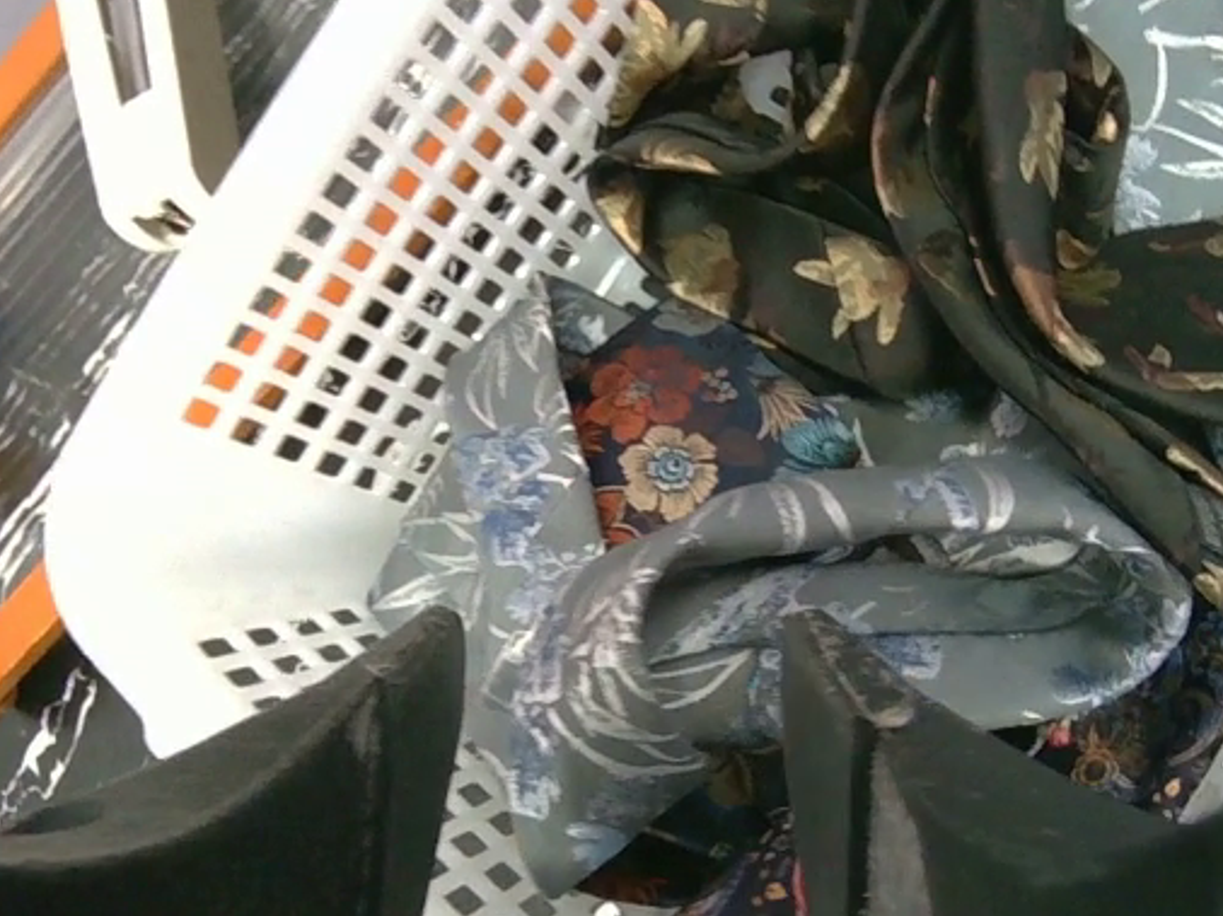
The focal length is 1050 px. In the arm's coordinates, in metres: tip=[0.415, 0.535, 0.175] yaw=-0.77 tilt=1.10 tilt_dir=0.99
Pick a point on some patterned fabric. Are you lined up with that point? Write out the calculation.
Patterned fabric: pixel (958, 545)
Where the gripper would land if it went straight down: (690, 643)
Error right in the image ≈ 0.045 m
Error up in the image ≈ 0.018 m
Image right, in the arm's axes = (cos(yaw), sin(yaw)) = (cos(-0.77), sin(-0.77)) = (0.718, -0.696)
Image up, in the arm's axes = (-sin(yaw), cos(yaw)) = (0.696, 0.718)
Move = error right × image right + error up × image up = 0.045 × (0.718, -0.696) + 0.018 × (0.696, 0.718) = (0.045, -0.018) m
Goal = tip + move = (0.415, 0.535) + (0.045, -0.018) = (0.460, 0.517) m
Distance to move = √(0.045² + (-0.018)²) = 0.048 m
Lined up (within 0.02 m)? 0.048 ≥ 0.02, so no
